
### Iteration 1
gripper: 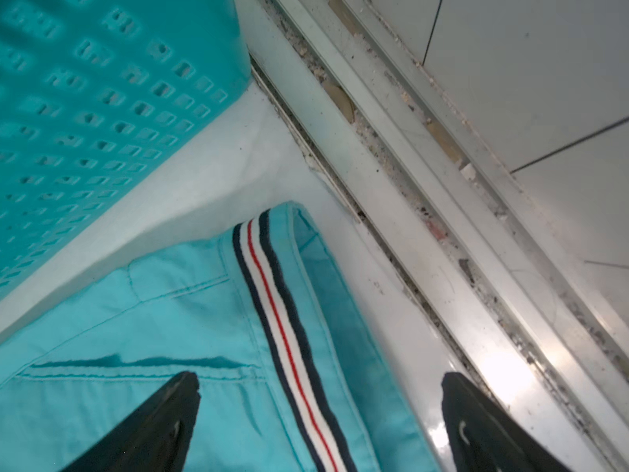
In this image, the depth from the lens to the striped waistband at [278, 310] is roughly 111 millimeters.
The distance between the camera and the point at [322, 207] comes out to 130 millimeters.

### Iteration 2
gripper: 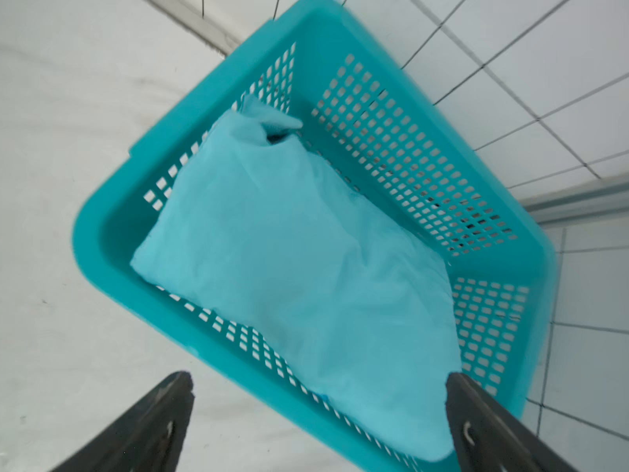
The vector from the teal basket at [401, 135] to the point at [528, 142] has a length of 142 millimeters.
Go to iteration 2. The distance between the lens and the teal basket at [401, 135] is 250 millimeters.
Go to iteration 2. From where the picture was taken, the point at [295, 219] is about 188 millimeters away.
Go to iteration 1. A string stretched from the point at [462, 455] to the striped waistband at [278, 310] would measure 77 millimeters.
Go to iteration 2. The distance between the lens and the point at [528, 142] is 269 millimeters.
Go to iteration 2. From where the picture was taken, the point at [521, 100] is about 240 millimeters away.
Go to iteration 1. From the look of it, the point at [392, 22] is 162 millimeters from the camera.
